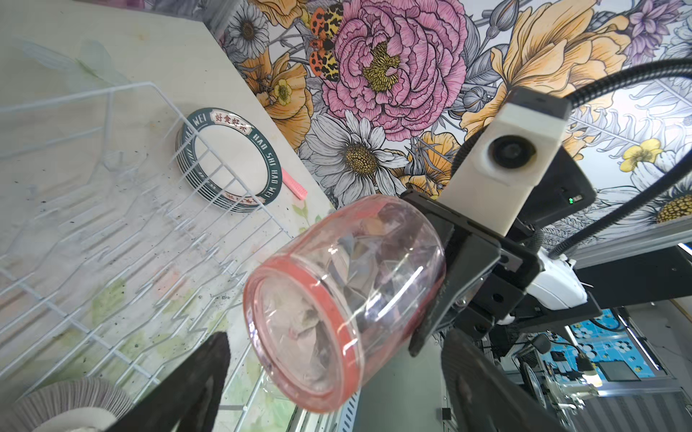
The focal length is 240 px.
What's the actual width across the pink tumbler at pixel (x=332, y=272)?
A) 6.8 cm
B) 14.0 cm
A
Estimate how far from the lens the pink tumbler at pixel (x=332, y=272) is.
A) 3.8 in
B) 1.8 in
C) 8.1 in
A
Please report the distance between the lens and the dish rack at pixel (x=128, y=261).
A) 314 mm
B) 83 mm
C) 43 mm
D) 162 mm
A
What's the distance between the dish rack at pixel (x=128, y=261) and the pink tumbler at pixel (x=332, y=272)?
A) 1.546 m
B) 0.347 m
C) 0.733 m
B
